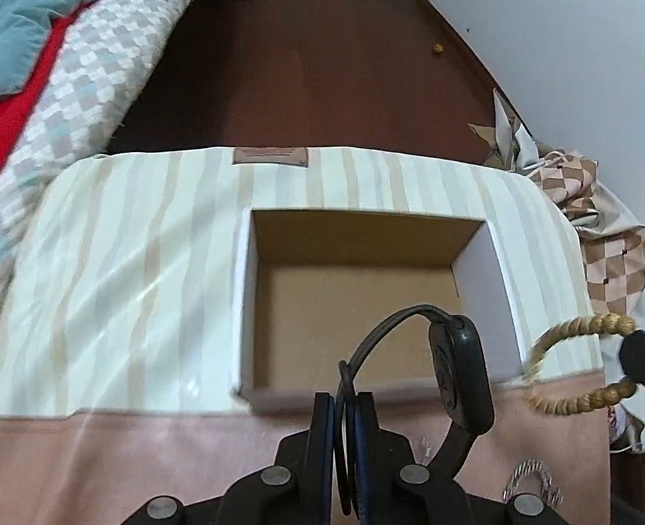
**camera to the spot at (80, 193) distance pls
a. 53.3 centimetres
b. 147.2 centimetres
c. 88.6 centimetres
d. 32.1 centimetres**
d. 32.1 centimetres

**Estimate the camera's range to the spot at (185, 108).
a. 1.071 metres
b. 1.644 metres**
a. 1.071 metres

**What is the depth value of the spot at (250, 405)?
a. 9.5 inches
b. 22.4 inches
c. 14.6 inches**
a. 9.5 inches

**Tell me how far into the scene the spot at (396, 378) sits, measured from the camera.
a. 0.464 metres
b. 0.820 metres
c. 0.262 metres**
c. 0.262 metres

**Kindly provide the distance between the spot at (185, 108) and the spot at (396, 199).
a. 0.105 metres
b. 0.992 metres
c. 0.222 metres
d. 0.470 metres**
b. 0.992 metres

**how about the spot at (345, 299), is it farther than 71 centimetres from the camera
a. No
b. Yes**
a. No

